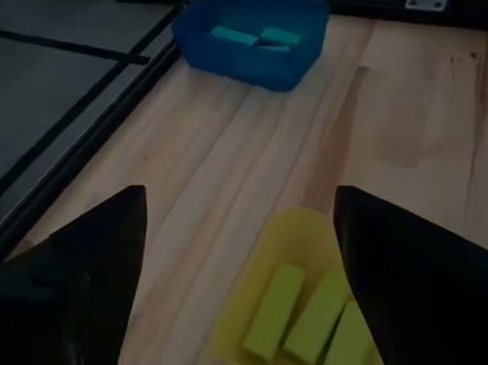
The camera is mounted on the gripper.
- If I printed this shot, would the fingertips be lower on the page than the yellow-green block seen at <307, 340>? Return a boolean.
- False
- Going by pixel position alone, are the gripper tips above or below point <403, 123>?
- Below
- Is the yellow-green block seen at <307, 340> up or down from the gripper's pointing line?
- Down
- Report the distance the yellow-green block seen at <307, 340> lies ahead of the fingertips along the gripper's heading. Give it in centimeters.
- Approx. 14.3 cm
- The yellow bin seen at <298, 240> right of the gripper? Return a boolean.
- True
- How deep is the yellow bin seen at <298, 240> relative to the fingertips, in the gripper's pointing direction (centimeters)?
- Approx. 20.0 cm
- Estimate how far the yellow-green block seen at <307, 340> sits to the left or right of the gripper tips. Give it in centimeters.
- Right: 6.5 cm
